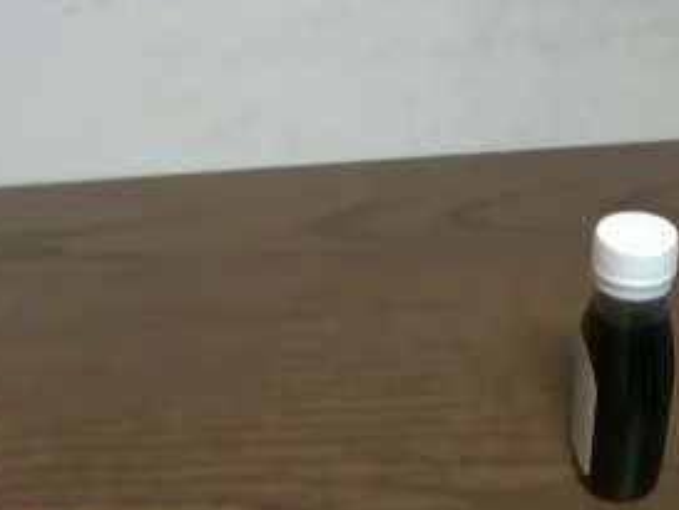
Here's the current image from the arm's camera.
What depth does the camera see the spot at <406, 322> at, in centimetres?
43.2 cm.
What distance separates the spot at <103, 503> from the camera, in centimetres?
34.5 cm.
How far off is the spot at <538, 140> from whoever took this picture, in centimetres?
60.5 cm.
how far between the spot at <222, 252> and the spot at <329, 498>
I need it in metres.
0.225 m.
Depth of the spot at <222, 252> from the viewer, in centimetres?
52.0 cm.
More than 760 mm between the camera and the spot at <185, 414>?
Nope.
